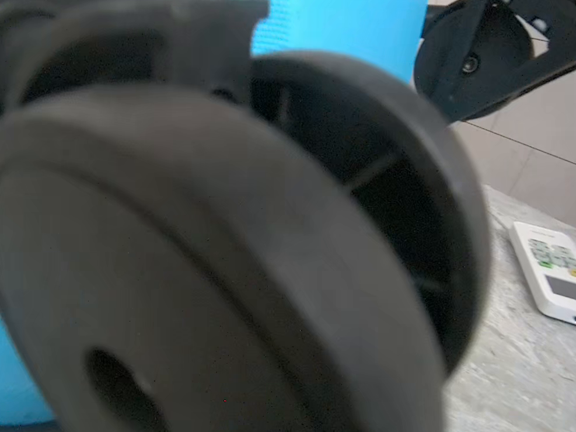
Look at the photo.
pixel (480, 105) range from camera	24.1 cm
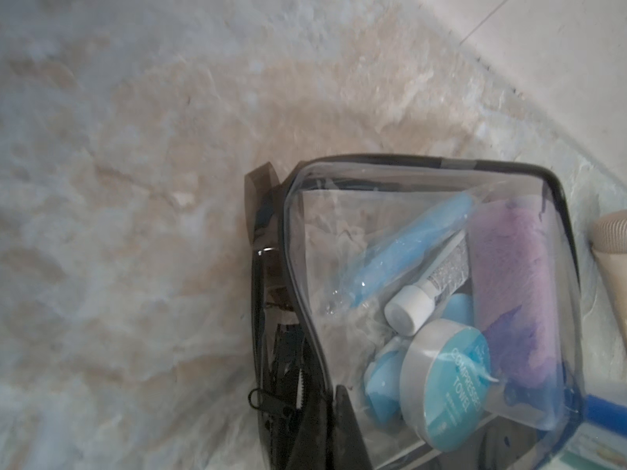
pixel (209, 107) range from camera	12.4 cm
